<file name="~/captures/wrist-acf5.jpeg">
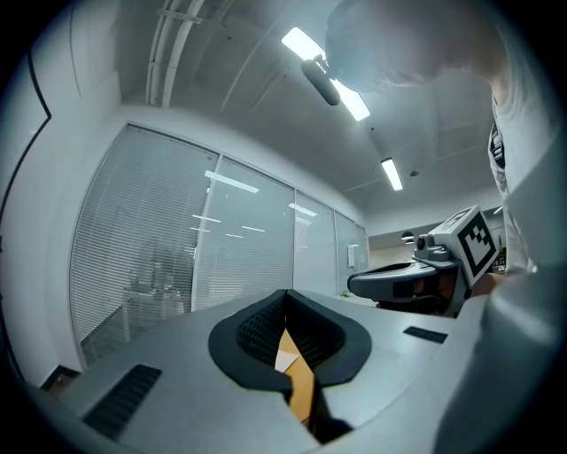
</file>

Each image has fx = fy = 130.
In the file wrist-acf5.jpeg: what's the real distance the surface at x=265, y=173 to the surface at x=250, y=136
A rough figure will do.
0.6 m
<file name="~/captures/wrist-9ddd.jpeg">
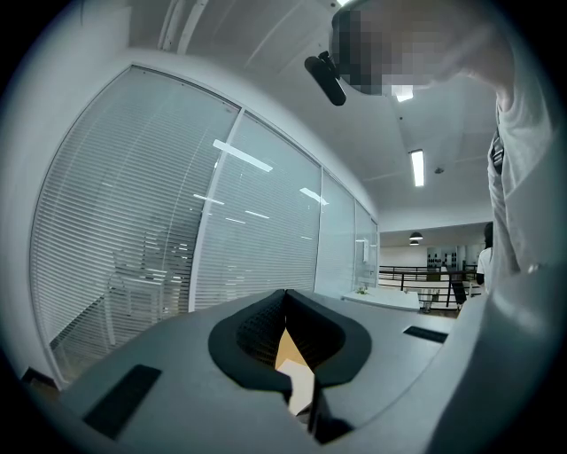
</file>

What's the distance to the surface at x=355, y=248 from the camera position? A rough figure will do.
2.2 m
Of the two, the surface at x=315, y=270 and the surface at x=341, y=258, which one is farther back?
The surface at x=341, y=258
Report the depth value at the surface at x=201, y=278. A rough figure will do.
0.7 m
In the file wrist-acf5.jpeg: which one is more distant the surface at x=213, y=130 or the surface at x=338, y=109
The surface at x=338, y=109
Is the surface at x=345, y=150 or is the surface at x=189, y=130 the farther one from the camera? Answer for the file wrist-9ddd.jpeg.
The surface at x=345, y=150
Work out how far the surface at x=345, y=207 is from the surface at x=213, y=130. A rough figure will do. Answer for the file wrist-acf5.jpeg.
3.2 m
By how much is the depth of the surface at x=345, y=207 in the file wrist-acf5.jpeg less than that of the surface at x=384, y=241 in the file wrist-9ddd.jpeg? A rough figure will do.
0.9 m
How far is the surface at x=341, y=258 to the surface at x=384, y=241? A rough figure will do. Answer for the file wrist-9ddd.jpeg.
3.6 m
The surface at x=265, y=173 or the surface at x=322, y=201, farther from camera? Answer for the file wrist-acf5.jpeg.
The surface at x=322, y=201
